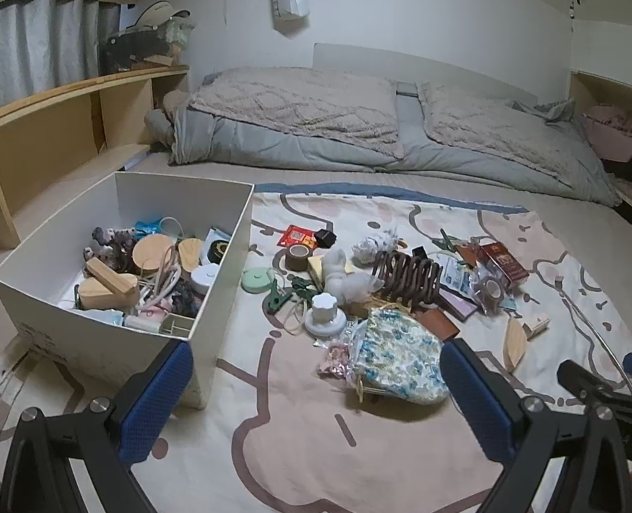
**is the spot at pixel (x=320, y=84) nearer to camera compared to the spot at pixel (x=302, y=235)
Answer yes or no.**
no

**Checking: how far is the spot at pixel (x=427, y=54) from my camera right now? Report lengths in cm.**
99.6 cm or so.

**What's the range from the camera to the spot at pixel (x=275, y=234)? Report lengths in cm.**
I'd say 52.2 cm.

